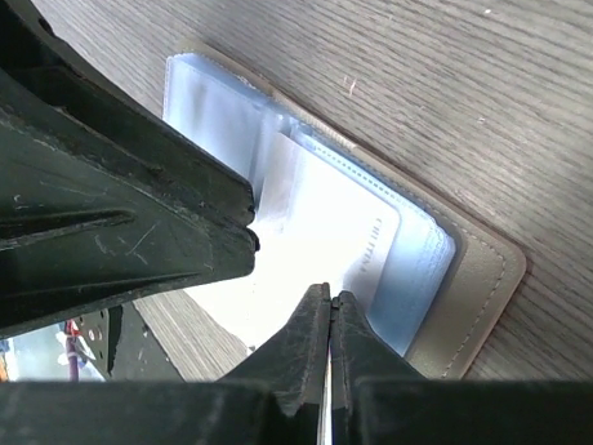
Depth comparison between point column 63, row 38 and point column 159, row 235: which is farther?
point column 63, row 38
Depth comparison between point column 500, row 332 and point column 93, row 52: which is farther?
point column 93, row 52
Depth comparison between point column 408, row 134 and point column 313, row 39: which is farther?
point column 313, row 39
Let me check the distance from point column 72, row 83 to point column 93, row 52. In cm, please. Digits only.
16.7
